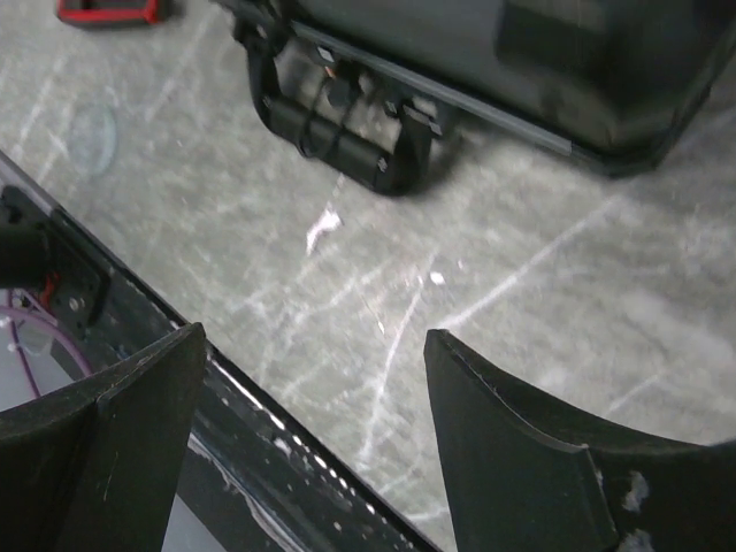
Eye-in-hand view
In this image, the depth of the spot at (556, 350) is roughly 25.7 centimeters.
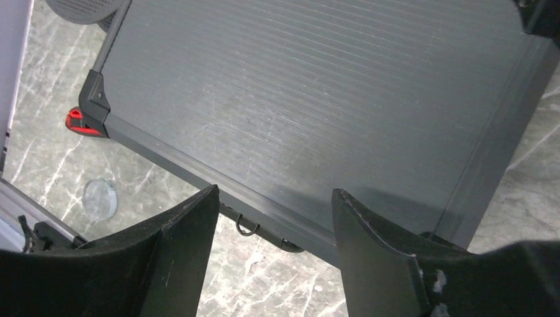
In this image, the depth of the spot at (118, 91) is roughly 23.5 centimeters.
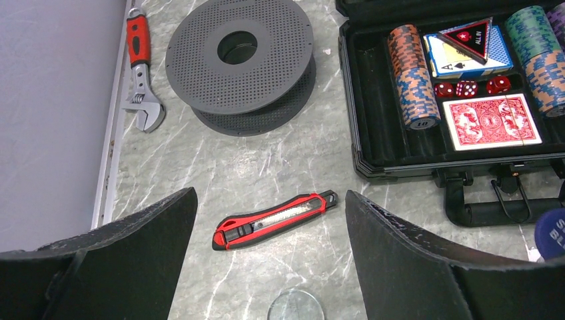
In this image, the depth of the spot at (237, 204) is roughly 37.4 centimeters.
